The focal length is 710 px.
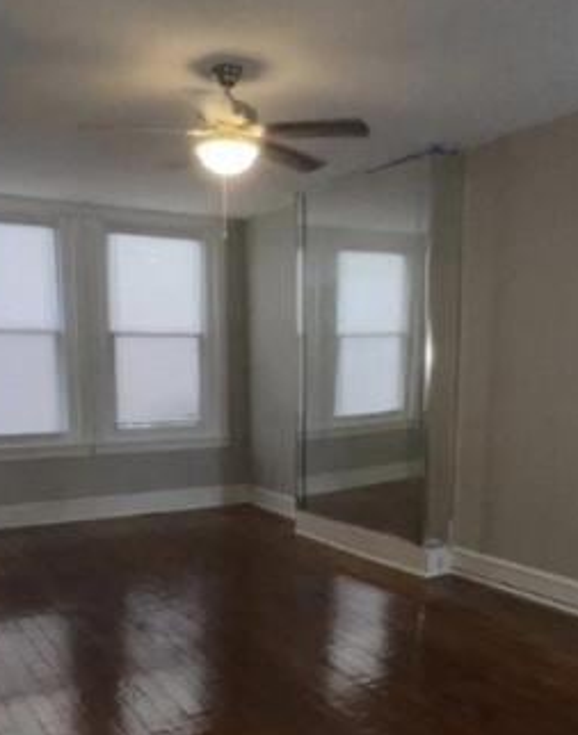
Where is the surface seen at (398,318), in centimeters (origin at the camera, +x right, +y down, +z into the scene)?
(75, -30, 496)

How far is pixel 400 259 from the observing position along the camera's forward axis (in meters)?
4.87

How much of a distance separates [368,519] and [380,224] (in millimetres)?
2053

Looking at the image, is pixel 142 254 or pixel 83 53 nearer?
pixel 83 53

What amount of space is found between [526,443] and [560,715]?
1691 millimetres

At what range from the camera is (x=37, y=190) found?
523 centimetres

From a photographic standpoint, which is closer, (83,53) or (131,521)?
(83,53)

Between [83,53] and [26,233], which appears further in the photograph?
[26,233]

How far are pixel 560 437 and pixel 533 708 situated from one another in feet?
5.20

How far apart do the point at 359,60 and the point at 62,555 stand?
348 centimetres

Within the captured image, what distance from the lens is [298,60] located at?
313 cm

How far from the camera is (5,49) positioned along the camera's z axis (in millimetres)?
2981

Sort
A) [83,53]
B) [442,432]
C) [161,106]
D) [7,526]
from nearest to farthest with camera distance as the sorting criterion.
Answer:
[83,53] → [161,106] → [442,432] → [7,526]

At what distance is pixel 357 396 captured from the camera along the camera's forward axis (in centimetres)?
542

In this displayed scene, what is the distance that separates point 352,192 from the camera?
5.10m

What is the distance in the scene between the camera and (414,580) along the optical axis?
4.24 m

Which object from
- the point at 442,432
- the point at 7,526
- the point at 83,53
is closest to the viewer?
the point at 83,53

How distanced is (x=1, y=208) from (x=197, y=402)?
84.8 inches

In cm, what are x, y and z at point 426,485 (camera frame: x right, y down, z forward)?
(85, 76, 442)

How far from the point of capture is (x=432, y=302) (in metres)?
4.39

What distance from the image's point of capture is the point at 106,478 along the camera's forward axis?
5.76 m

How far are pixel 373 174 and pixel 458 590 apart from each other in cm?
272

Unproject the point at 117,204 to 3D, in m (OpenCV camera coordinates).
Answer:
(-1.34, -1.23, 5.67)
